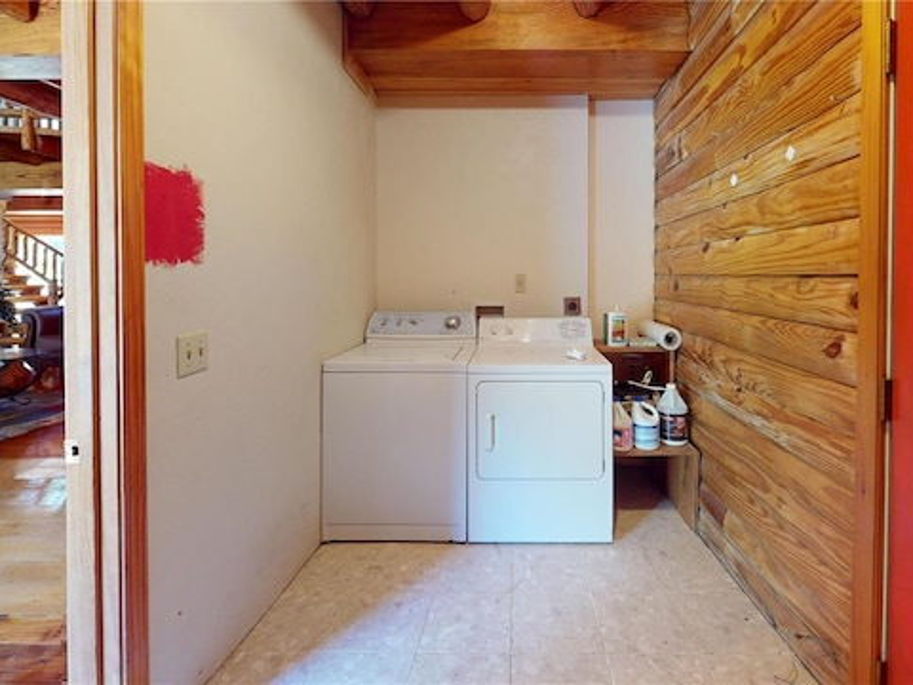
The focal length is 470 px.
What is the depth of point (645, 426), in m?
2.27
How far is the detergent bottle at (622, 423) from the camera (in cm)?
227.3
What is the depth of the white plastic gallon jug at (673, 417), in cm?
230.9
